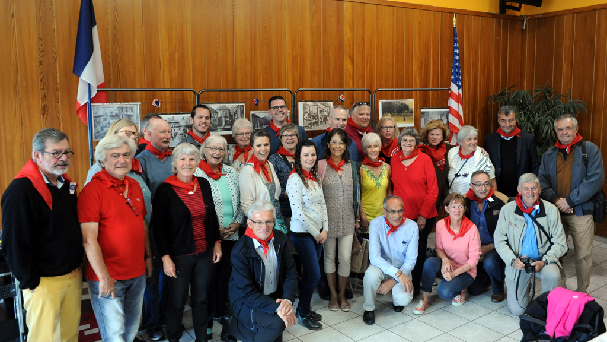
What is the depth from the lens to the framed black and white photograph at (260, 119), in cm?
591.6
